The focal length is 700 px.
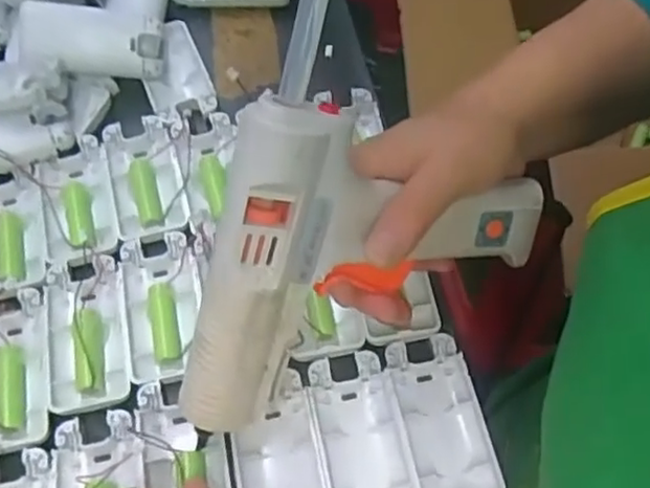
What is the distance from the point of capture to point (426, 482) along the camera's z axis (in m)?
0.37

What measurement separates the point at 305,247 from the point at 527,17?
0.66m

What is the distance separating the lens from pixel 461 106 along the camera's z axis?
0.34 metres

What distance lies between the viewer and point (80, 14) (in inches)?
19.70

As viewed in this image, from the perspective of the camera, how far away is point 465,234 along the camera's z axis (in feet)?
1.17

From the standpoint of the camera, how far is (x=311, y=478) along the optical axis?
0.38 meters

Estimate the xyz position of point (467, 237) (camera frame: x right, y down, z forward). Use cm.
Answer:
(7.3, -0.3, 35.8)

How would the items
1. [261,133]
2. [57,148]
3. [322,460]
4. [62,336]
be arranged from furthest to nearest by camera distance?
1. [57,148]
2. [62,336]
3. [322,460]
4. [261,133]

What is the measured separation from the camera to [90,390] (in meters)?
0.40

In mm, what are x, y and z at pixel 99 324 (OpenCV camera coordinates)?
(-135, 48, 423)

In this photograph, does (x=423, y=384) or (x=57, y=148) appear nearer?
(x=423, y=384)

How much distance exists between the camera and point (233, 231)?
0.32 m

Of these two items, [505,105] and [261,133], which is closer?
[261,133]

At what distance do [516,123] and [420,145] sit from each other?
0.166 ft

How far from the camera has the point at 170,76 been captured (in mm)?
551

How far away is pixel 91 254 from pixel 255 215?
164mm

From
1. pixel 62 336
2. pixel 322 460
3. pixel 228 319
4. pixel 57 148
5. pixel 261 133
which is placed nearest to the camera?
pixel 261 133

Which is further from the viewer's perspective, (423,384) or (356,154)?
(423,384)

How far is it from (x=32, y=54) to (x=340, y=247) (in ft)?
0.97

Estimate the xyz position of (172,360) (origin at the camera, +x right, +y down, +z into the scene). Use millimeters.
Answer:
(-88, 68, 407)

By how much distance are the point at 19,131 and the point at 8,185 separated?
0.04 metres

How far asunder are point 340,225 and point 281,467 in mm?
144

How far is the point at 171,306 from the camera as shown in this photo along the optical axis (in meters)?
0.42
